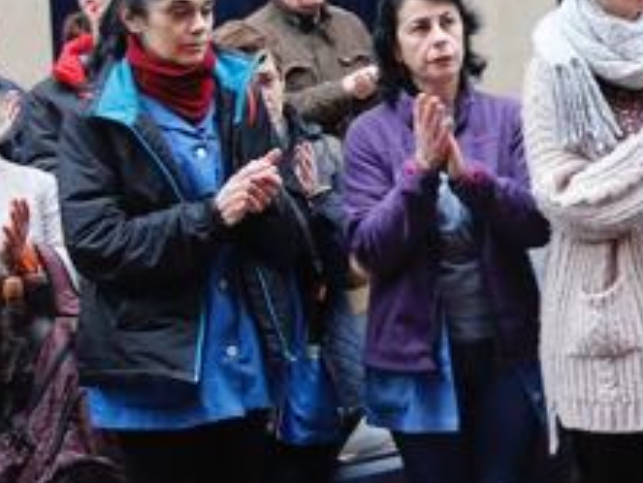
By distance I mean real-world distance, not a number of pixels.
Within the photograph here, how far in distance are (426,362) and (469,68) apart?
0.79m

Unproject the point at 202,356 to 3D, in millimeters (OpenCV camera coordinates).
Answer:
(-262, 251, 4069)

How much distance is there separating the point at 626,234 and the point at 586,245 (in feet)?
0.32

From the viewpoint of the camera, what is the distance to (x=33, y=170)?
16.3 feet

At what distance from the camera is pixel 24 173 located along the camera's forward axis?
4.92 metres

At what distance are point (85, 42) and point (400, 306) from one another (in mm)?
1374

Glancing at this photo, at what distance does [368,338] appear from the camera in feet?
15.3

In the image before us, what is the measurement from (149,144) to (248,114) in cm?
28

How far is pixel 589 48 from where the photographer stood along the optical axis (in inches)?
170

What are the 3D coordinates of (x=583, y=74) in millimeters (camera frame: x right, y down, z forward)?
(607, -388, 4277)

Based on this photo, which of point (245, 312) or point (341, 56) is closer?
point (245, 312)

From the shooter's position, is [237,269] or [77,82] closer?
[237,269]

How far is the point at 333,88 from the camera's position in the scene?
606cm

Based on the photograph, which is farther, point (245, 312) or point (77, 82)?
point (77, 82)

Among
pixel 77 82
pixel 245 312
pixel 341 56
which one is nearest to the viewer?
pixel 245 312

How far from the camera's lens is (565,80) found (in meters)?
4.28

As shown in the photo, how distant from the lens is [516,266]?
4663 millimetres

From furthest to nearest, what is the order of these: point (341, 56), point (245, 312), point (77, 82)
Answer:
point (341, 56) → point (77, 82) → point (245, 312)

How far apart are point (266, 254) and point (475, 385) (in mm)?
746

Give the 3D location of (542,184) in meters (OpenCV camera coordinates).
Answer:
(0.51, -0.13, 4.26)

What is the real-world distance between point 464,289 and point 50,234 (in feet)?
3.62

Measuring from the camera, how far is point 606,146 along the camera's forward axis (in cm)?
427

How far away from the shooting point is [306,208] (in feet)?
14.5
